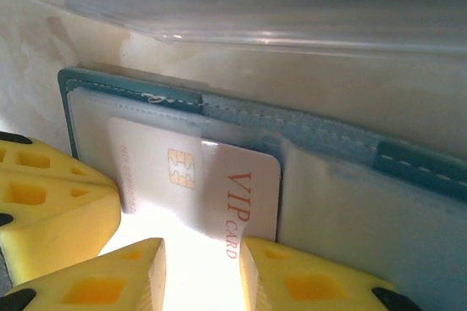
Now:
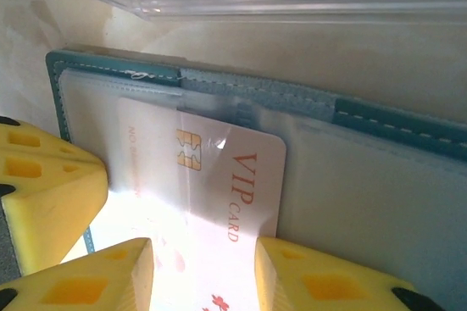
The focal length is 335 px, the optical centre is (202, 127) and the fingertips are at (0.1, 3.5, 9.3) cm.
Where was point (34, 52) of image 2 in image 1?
[48, 69]
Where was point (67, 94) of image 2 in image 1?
[76, 112]
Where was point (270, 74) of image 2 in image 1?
[303, 108]
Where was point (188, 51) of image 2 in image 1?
[212, 77]
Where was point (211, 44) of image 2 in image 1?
[237, 72]
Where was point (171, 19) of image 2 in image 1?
[195, 44]
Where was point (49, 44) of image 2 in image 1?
[64, 61]
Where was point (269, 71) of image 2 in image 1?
[301, 103]
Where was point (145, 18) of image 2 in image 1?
[166, 42]
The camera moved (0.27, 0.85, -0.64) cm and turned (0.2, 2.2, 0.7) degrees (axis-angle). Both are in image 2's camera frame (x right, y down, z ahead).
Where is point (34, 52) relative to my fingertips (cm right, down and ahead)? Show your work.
Match in image 1: (48, 69)
Lens distortion: small
Without the rotation = (48, 69) rotated by (-0.2, -2.2, -0.7) degrees = (32, 71)
Parallax in y = 71 - 52 = 19 px
Pixels from centre = 71 - 127 = -56 px
Depth = (focal length × move down - pixels from centre × move ahead) / parallax = (335 × 0.85 - (-56) × (-0.64)) / 19 = (284.75 - 35.84) / 19 = 248.91 / 19 = 13.1 cm
Right of the camera = (x - centre x) × depth / focal length = (34 - 202) × 13.1 / 335 = -6.6 cm
Down from the camera = (y - centre y) × depth / focal length = (52 - 127) × 13.1 / 335 = -2.9 cm
Offset = (right, down, depth) - fingertips = (-6.6, -2.9, 13.1) - (0.1, 3.5, 9.3) = (-6.7, -6.4, 3.8) cm
Would closing now pinch that exact spot? no
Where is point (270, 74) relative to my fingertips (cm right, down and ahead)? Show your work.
Match in image 1: (303, 108)
Lens distortion: small
Without the rotation = (303, 108) rotated by (-0.2, -2.2, -0.7) degrees = (289, 108)
Parallax in y = 108 - 74 = 34 px
Pixels from centre = 108 - 127 = -19 px
Depth = (focal length × move down - pixels from centre × move ahead) / parallax = (335 × 0.85 - (-19) × (-0.64)) / 34 = (284.75 - 12.16) / 34 = 272.59 / 34 = 8.0 cm
Right of the camera = (x - centre x) × depth / focal length = (270 - 202) × 8.0 / 335 = 1.6 cm
Down from the camera = (y - centre y) × depth / focal length = (74 - 127) × 8.0 / 335 = -1.3 cm
Offset = (right, down, depth) - fingertips = (1.6, -1.3, 8.0) - (0.1, 3.5, 9.3) = (1.5, -4.8, -1.3) cm
Would closing now pinch that exact spot? no
